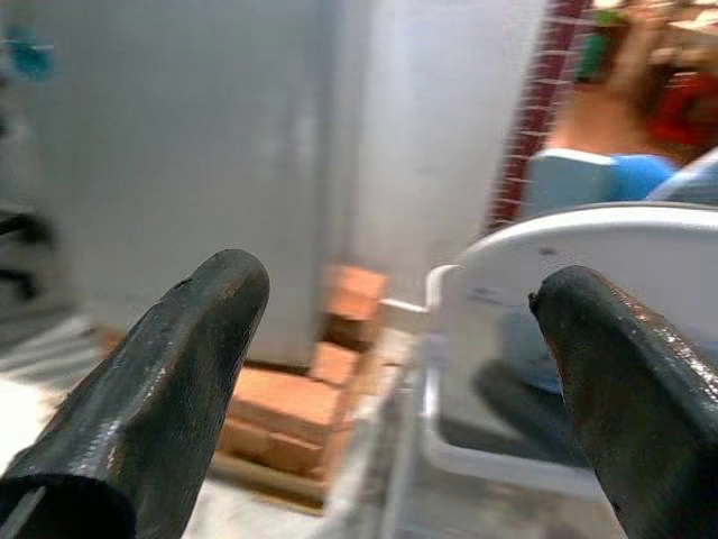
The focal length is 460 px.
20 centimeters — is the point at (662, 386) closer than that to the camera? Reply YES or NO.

YES

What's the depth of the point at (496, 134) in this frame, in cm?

It's about 91.4 centimeters away.

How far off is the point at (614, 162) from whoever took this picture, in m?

It's about 0.715 meters away.

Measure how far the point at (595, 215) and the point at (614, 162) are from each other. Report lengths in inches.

It comes to 18.5 inches.

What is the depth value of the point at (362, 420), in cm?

Looks like 100.1 centimeters.

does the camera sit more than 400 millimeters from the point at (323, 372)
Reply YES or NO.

YES

